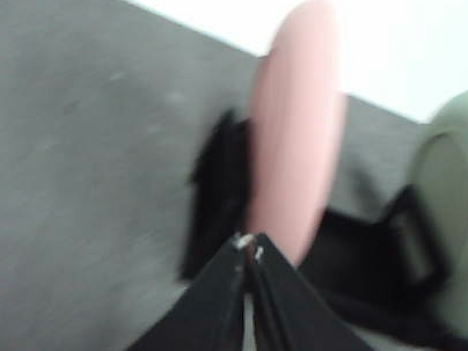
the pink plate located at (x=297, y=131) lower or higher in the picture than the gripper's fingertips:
higher
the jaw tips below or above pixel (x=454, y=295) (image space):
above
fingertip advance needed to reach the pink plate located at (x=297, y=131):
17cm
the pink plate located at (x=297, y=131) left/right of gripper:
right
